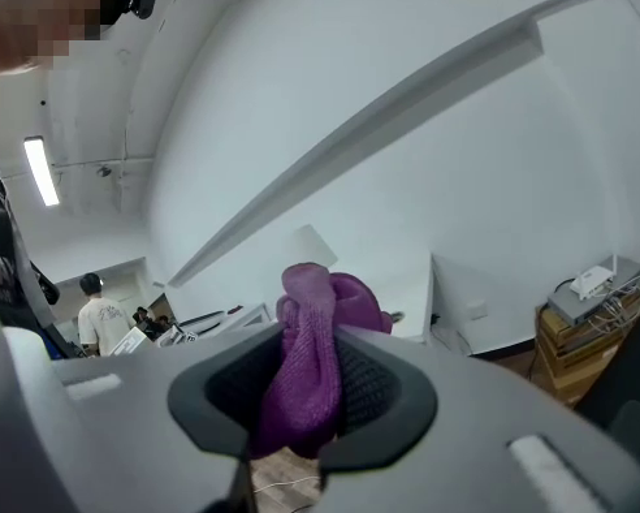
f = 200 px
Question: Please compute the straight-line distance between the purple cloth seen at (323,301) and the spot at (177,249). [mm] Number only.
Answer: 2656

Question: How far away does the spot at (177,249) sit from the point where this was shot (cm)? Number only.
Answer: 209.7

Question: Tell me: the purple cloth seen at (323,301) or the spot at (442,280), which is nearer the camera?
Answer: purple cloth seen at (323,301)

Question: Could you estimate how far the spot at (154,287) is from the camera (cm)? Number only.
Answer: 296.2

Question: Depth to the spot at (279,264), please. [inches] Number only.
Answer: 56.4

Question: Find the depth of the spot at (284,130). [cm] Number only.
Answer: 90.2

